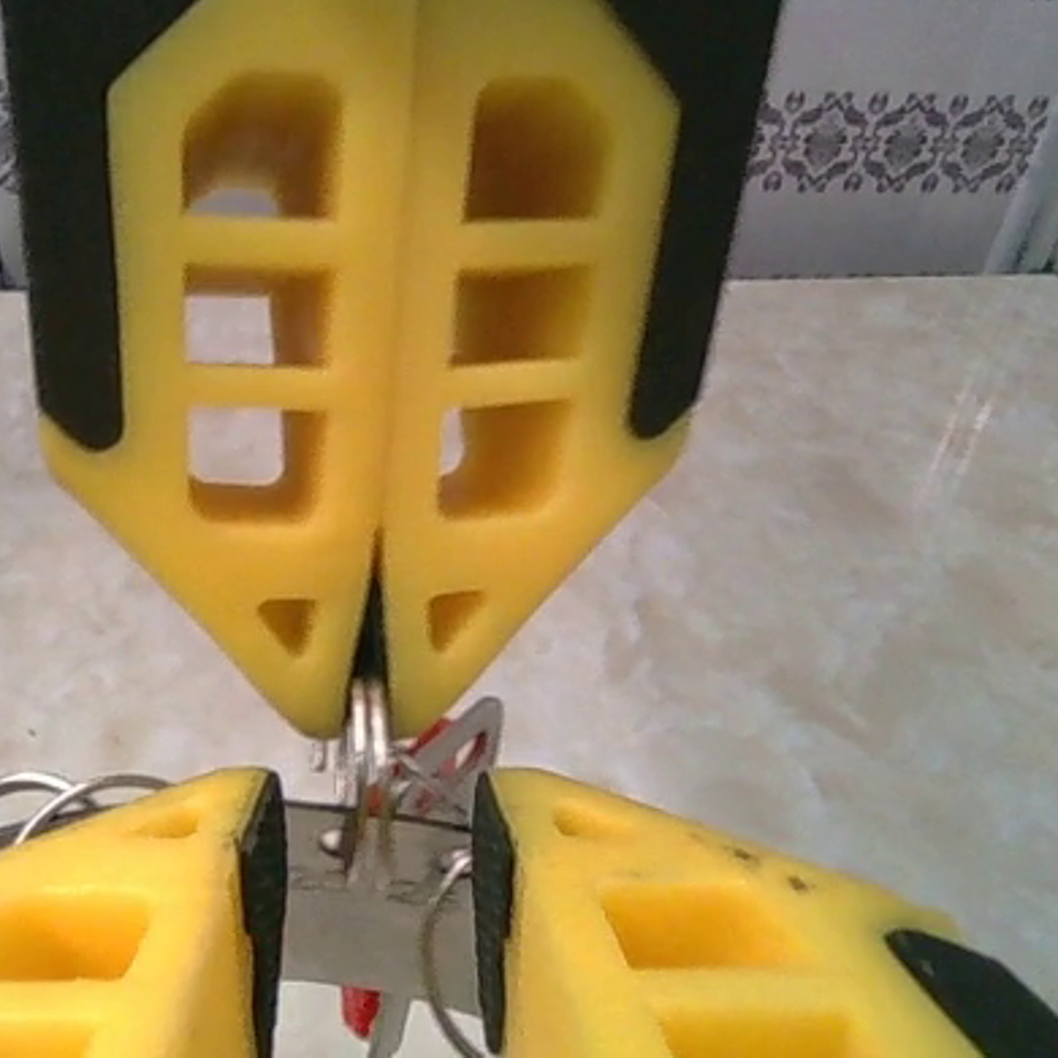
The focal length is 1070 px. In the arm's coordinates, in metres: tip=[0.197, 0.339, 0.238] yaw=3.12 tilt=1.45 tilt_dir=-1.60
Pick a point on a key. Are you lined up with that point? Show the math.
Key: at (370, 817)
Where the gripper would land if lowered straight down: (376, 901)
Error right in the picture ≈ -0.001 m
Error up in the picture ≈ 0.004 m
Picture right, in the arm's axes = (cos(yaw), sin(yaw)) = (cos(3.12), sin(3.12)) = (-1.000, 0.022)
Picture up, in the arm's axes = (-sin(yaw), cos(yaw)) = (-0.022, -1.000)
Move = error right × picture right + error up × picture up = -0.001 × (-1.000, 0.022) + 0.004 × (-0.022, -1.000) = (0.001, -0.004) m
New position = tip + move = (0.197, 0.339) + (0.001, -0.004) = (0.198, 0.335) m
Length of the move = √(0.001² + (-0.004)²) = 0.004 m
Lined up (within 0.02 m)? 0.004 < 0.02, so yes
